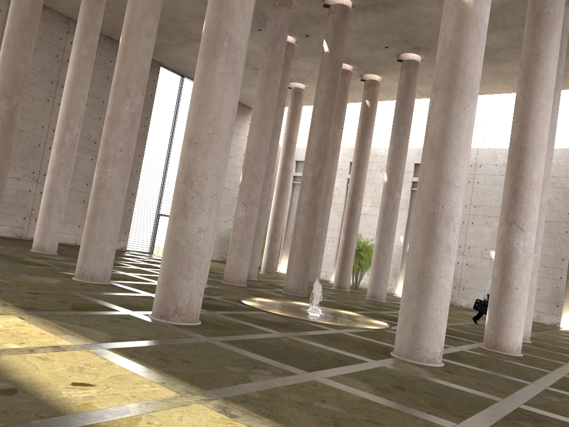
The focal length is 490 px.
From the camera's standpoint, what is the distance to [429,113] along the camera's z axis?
861 centimetres

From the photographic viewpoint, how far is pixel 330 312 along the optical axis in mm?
13365

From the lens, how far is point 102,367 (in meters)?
4.98

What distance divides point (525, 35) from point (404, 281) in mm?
7277

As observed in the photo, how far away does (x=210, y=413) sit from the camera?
13.7 ft

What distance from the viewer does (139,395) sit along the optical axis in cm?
433

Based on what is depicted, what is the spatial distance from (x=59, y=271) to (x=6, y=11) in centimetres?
1445

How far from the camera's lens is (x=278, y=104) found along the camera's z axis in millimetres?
21005

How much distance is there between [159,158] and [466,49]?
22.2 m

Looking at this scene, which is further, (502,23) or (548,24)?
(502,23)

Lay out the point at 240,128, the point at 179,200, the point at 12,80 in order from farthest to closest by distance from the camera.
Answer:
the point at 240,128, the point at 12,80, the point at 179,200

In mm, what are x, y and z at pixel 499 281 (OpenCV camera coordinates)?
(4836, 1516, 11067)

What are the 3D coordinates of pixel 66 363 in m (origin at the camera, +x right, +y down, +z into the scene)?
(-2.17, 1.49, 4.92)

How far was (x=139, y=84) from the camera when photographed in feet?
38.6

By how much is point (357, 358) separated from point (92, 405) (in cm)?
454

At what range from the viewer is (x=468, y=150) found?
836 centimetres

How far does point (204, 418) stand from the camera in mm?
4030

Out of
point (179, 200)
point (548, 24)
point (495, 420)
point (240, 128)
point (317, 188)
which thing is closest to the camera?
point (495, 420)

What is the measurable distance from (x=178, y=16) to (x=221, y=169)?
15.1 metres

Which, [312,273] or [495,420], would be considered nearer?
[495,420]

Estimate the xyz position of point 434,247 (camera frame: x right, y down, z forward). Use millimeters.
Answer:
(2466, 563, 8115)

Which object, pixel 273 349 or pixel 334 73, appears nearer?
pixel 273 349

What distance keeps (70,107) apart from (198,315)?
12162 millimetres
